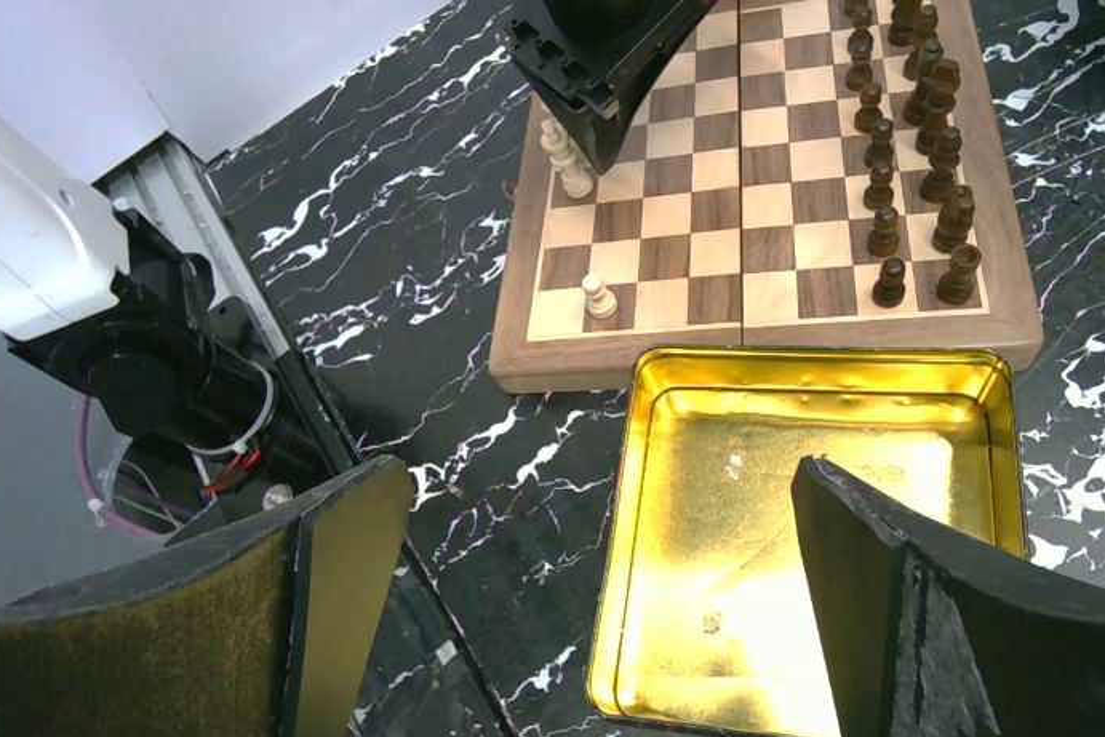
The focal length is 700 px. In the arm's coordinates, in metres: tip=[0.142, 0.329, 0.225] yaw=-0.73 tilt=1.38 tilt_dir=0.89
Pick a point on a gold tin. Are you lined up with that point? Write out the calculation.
Gold tin: pixel (709, 662)
Going straight down, the gripper lands at: (723, 630)
Error right in the image ≈ -0.007 m
Error up in the image ≈ -0.014 m
Image right, in the arm's axes = (cos(yaw), sin(yaw)) = (cos(-0.73), sin(-0.73)) = (0.745, -0.667)
Image up, in the arm's axes = (-sin(yaw), cos(yaw)) = (0.667, 0.745)
Move = error right × image right + error up × image up = -0.007 × (0.745, -0.667) + (-0.014) × (0.667, 0.745) = (-0.015, -0.006) m
Target = tip + move = (0.142, 0.329) + (-0.015, -0.006) = (0.127, 0.323) m
Distance to move = √((-0.015)² + (-0.006)²) = 0.016 m
Lined up (within 0.02 m)? 0.016 < 0.02, so yes
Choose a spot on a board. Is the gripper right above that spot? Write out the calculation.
Board: pixel (718, 227)
Going straight down, the gripper lands at: (723, 630)
Error right in the image ≈ 0.018 m
Error up in the image ≈ 0.215 m
Image right, in the arm's axes = (cos(yaw), sin(yaw)) = (cos(-0.73), sin(-0.73)) = (0.745, -0.667)
Image up, in the arm's axes = (-sin(yaw), cos(yaw)) = (0.667, 0.745)
Move = error right × image right + error up × image up = 0.018 × (0.745, -0.667) + 0.215 × (0.667, 0.745) = (0.157, 0.148) m
Target = tip + move = (0.142, 0.329) + (0.157, 0.148) = (0.299, 0.477) m
Distance to move = √(0.157² + 0.148²) = 0.216 m
Lined up (within 0.02 m)? 0.216 ≥ 0.02, so no
